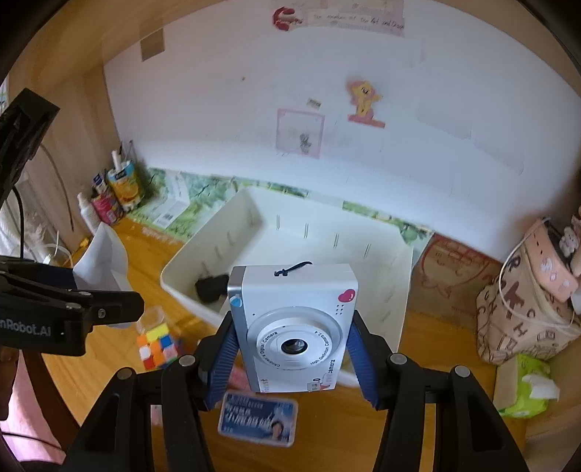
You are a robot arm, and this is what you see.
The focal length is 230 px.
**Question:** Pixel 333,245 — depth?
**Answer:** ~16.5 in.

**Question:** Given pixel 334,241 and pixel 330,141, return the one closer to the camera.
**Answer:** Pixel 330,141.

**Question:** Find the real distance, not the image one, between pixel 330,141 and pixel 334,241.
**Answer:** ~7.3 in.

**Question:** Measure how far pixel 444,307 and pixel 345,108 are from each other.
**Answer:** ~14.1 in.

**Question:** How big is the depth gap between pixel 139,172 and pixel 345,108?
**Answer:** ~10.8 in.

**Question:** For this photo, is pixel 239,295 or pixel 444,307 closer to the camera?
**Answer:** Pixel 239,295.

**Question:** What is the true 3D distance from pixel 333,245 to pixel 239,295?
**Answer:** ~13.4 in.

